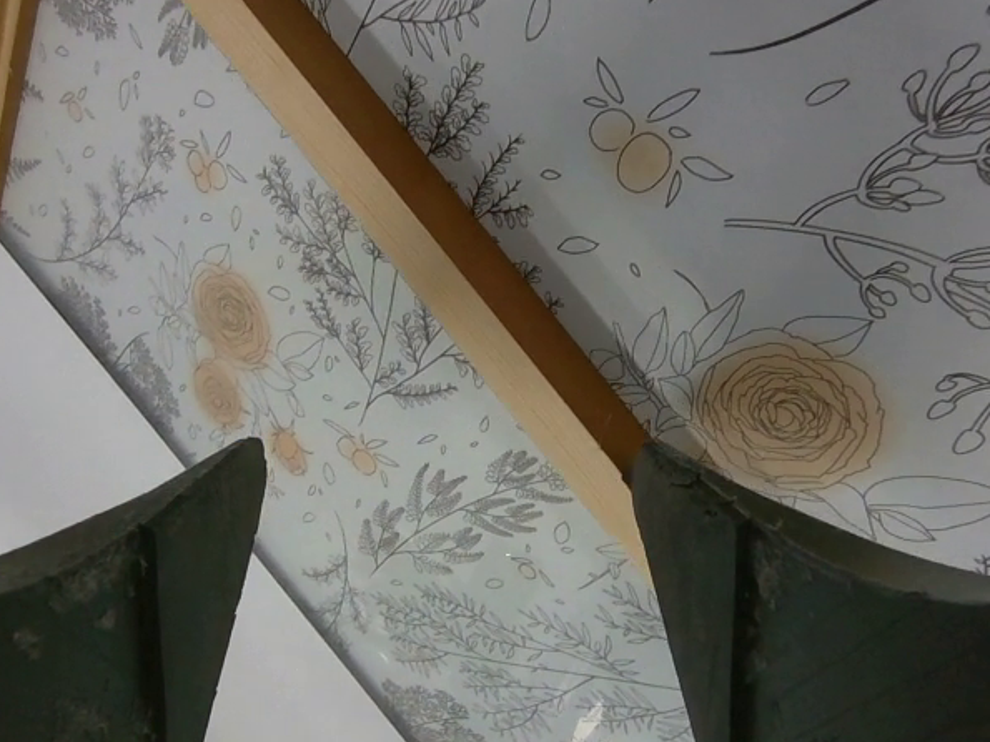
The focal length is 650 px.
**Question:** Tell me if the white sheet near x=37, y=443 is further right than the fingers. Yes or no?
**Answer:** no

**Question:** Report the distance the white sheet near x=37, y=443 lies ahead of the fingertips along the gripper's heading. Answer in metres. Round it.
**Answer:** approximately 0.13 metres

